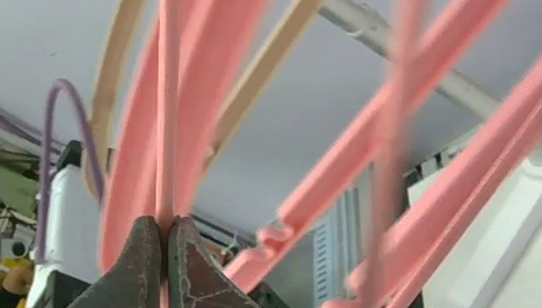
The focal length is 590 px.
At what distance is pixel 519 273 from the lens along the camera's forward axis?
0.578 m

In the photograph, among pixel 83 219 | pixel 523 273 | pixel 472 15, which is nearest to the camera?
pixel 472 15

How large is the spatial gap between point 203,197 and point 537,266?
0.499 metres

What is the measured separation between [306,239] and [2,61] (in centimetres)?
49.5

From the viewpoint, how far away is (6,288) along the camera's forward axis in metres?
0.929

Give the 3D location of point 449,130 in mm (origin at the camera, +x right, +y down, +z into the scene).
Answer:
(216, -28, 774)

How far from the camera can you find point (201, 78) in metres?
0.171

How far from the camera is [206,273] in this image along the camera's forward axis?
0.101 m

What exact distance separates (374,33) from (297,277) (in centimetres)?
45.9

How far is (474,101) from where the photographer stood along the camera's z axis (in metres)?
0.532

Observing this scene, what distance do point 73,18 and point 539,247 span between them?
1.794 ft

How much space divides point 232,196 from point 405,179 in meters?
0.265

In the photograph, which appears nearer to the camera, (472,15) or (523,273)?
(472,15)

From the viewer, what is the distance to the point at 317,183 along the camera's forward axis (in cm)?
28.8

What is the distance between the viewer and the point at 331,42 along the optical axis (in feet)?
2.273

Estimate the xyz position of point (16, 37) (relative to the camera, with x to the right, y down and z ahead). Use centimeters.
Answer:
(-32.2, -14.9, 70.3)

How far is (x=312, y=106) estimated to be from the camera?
0.768 metres

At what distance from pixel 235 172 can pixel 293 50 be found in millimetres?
244

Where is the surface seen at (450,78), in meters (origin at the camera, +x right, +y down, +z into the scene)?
(0.145, -0.062, 0.515)

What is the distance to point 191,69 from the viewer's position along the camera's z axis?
16.9 centimetres

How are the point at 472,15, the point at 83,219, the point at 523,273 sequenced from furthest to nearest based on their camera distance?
the point at 523,273 > the point at 83,219 > the point at 472,15
